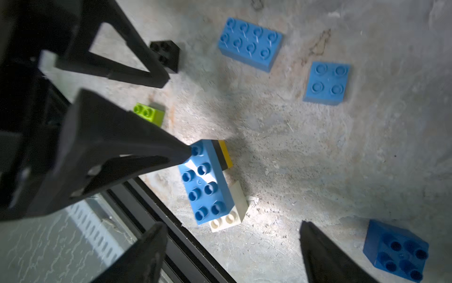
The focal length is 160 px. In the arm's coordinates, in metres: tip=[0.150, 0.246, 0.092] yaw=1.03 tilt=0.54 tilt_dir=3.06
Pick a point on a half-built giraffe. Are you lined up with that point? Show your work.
Half-built giraffe: pixel (207, 181)
Where the gripper would land: (251, 189)
Error right in the picture ≈ -0.031 m
Error up in the picture ≈ 0.018 m
Picture right, in the arm's axes = (cos(yaw), sin(yaw)) = (cos(1.03), sin(1.03)) = (0.515, 0.857)
Picture up, in the arm's axes = (-sin(yaw), cos(yaw)) = (-0.857, 0.515)
Move = error right × picture right + error up × picture up = -0.031 × (0.515, 0.857) + 0.018 × (-0.857, 0.515) = (-0.031, -0.017) m
New position = tip + move = (0.150, 0.246) + (-0.031, -0.017) = (0.119, 0.229) m
Length of the move = √((-0.031)² + (-0.017)²) = 0.035 m
Lined up (within 0.02 m)? 0.035 ≥ 0.02, so no
